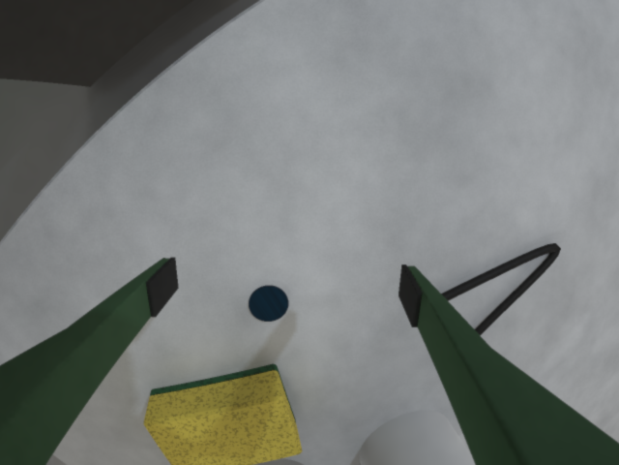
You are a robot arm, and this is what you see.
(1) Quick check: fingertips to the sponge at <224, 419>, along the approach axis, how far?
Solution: About 3.8 cm.
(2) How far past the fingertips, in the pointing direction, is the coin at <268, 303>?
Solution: About 7.4 cm.
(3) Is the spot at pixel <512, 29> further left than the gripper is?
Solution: No.
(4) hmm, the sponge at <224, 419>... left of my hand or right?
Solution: Left.
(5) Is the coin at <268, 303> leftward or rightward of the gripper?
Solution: Left.
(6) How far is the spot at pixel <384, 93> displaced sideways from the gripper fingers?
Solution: Right: 4.9 cm.
